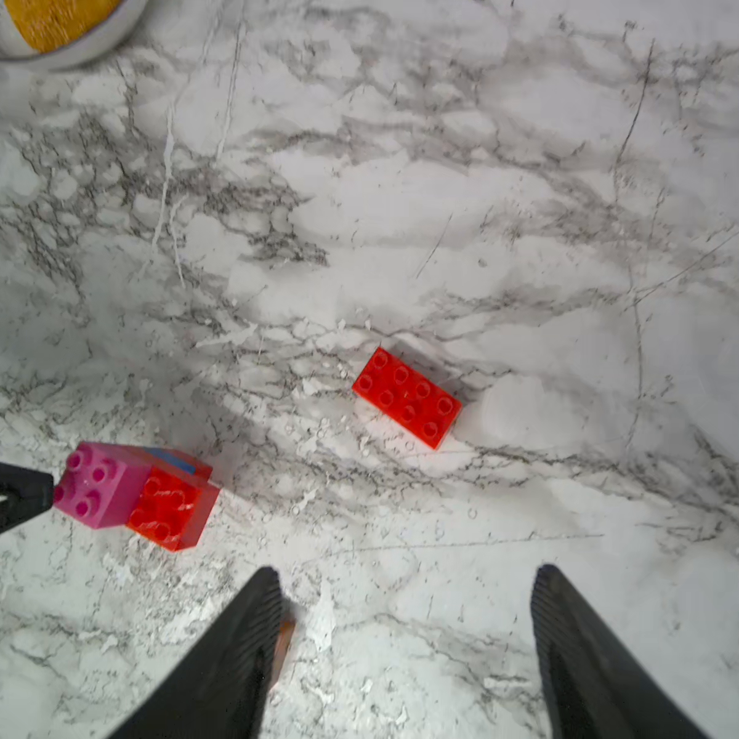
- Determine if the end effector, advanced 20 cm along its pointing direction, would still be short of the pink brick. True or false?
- false
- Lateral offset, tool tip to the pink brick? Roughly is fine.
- Best guess: 16 cm left.
